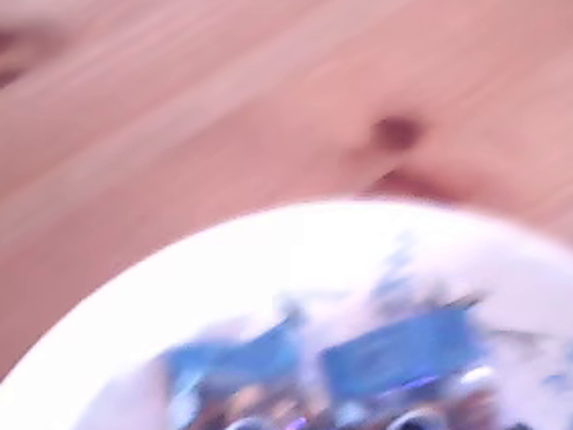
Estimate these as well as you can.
Find which of pixel (271, 364) and pixel (94, 222) lies farther from the camera. pixel (94, 222)
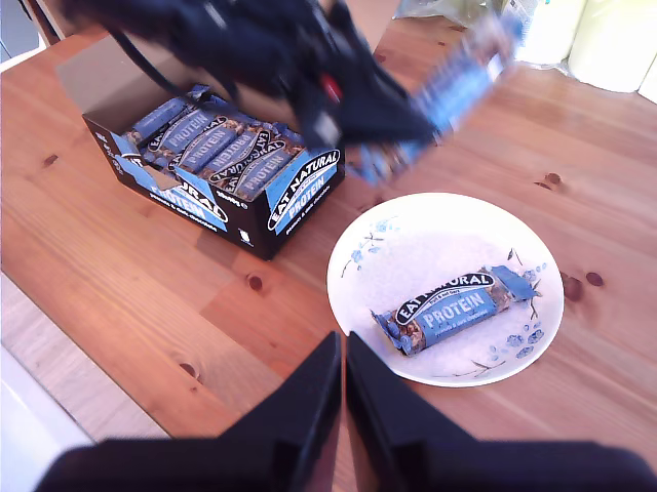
Find which of pixel (85, 118) and pixel (55, 30) lies farther from the camera. pixel (55, 30)
